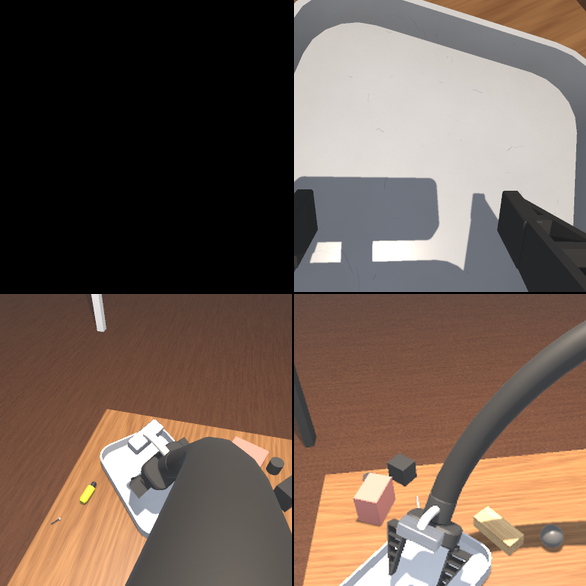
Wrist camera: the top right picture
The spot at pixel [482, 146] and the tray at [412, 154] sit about 1.6 inches from each other.
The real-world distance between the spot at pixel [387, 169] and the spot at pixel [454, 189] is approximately 1.5 inches.
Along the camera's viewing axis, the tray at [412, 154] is 5.8 inches out.
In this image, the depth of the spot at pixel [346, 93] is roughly 5.9 inches.
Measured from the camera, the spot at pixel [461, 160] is 6.0 inches away.
